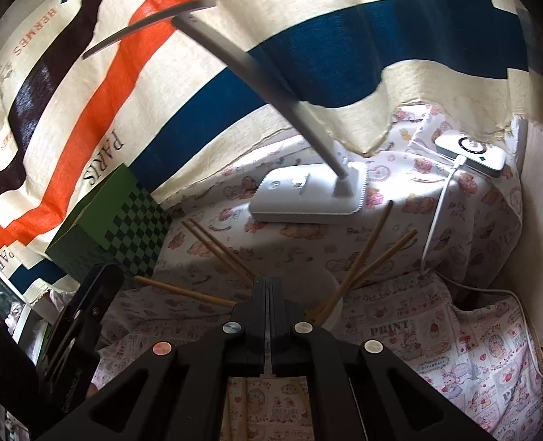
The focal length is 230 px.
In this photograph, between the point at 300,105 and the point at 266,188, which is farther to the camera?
the point at 266,188

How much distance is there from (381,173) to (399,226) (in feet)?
0.219

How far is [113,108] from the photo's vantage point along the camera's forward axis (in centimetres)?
24.7

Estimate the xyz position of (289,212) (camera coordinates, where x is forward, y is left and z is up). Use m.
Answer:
(0.228, -0.018, 0.009)

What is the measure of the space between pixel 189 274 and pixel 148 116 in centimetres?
22.6

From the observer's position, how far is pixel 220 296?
1.038 ft

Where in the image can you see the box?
[121,234]

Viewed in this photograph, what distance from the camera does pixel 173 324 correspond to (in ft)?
1.247

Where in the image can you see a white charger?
(468,153)

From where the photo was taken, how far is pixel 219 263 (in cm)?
25.8

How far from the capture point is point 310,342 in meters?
0.071

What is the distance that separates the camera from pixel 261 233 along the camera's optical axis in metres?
0.249

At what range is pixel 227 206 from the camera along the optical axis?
0.317 m

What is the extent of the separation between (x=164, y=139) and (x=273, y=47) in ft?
0.702

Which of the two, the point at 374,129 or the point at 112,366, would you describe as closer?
the point at 374,129

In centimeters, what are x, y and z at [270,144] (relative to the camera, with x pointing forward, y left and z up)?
(28.4, 0.1, 9.9)

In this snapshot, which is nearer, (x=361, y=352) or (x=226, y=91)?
(x=361, y=352)

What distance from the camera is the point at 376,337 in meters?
0.240

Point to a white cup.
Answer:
(329, 290)

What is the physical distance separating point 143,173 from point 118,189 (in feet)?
0.234
